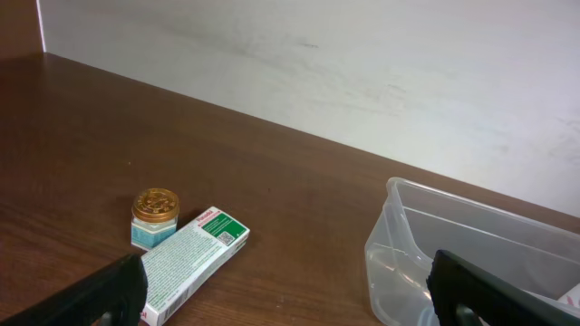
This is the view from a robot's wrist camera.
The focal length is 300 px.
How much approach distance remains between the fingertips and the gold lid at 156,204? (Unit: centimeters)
15.1cm

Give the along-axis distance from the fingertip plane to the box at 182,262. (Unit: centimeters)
11.5cm

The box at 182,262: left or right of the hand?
left

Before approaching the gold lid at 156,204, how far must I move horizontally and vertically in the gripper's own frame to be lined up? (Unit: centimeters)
left by 12.2cm; down by 7.8cm

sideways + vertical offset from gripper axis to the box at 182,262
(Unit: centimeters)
left by 9.1cm; down by 11.2cm

